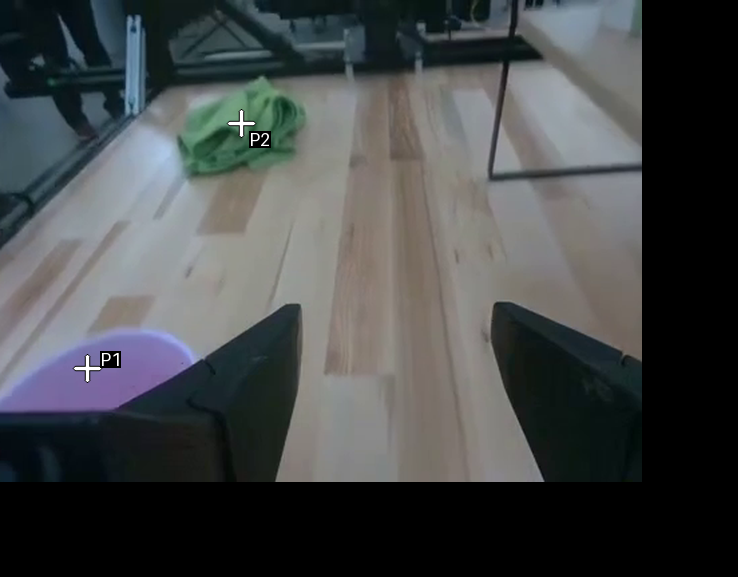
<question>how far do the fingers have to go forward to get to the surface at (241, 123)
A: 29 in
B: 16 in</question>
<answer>B</answer>
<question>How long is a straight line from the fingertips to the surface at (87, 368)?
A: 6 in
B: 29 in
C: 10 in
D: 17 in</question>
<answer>A</answer>
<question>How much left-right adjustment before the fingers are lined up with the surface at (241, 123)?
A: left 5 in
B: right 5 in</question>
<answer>A</answer>
